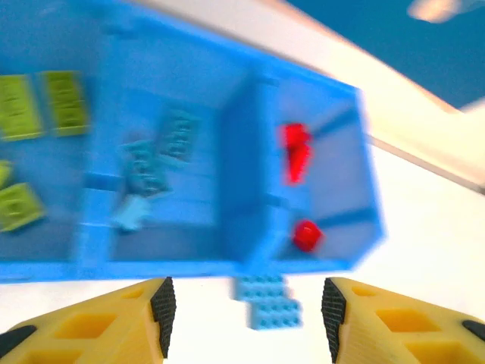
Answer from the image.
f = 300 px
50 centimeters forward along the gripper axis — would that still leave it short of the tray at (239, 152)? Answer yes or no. No
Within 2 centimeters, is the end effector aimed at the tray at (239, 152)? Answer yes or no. No
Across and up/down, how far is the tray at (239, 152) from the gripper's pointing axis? Left by 0.8 centimeters and down by 4.5 centimeters
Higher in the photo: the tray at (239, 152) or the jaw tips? The tray at (239, 152)
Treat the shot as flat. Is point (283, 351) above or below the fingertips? Below
